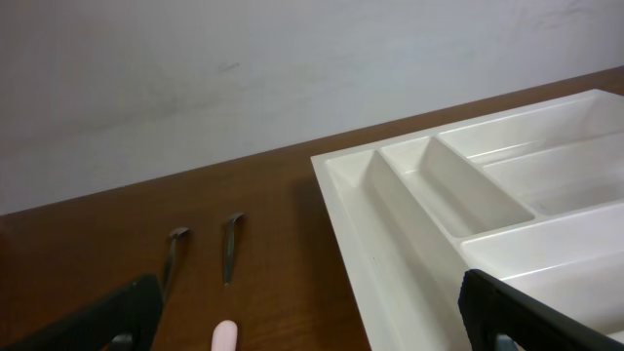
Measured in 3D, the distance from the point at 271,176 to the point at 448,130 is 279 mm.
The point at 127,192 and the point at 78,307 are 270 mm apart.
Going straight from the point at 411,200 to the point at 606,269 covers 171 mm.
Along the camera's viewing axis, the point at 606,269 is 269 mm out.
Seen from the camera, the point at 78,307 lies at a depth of 347 mm.
